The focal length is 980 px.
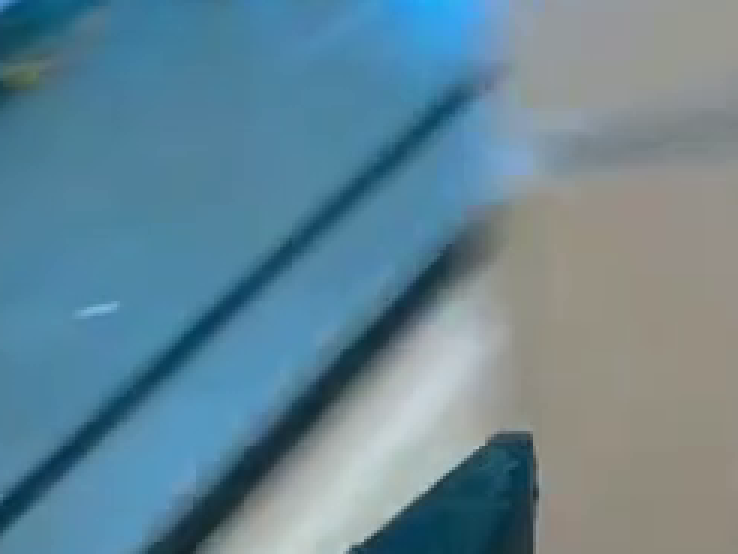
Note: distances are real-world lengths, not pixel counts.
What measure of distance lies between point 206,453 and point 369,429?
134.2 cm

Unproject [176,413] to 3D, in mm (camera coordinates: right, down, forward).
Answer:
(-358, 265, 1950)

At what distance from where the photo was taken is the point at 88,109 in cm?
291.9

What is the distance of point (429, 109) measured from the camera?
244.7 cm

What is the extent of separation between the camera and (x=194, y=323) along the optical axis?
2.112m

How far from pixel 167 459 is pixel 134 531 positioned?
151 millimetres

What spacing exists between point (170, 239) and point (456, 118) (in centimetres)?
72.7

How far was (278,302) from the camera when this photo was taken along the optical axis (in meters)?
2.097

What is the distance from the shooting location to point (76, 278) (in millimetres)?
2350

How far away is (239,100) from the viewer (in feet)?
8.957

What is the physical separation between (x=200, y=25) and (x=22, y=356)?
1.332 metres

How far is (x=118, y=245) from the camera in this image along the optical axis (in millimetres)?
2392

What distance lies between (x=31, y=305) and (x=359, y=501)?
1.936 metres

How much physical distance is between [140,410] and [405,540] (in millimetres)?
1972

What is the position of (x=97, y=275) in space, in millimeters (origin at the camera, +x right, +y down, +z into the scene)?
(-594, 0, 2336)

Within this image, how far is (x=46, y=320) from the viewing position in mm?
2270

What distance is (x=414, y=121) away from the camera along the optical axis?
2.421 m

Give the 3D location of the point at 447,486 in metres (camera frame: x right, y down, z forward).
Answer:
(0.007, 0.019, 0.089)
